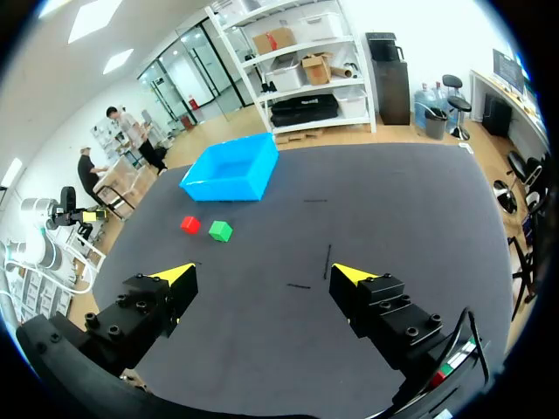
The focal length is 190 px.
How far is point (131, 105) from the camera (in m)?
3.25
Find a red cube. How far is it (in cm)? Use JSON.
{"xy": [190, 224], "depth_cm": 40.2}
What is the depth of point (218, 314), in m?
0.26
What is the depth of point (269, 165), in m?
0.43
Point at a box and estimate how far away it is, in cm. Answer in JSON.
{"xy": [222, 187], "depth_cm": 39.8}
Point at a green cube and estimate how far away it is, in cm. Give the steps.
Position in the image: (220, 231)
Endpoints: (211, 226), (232, 235)
Size in pixels = √((232 - 211)² + (235 - 226)²) = 23 px
Real size ≈ 4.6 cm
Depth = focal length × real size / size in pixels = 190 × 4.6 / 23 = 38.0 cm
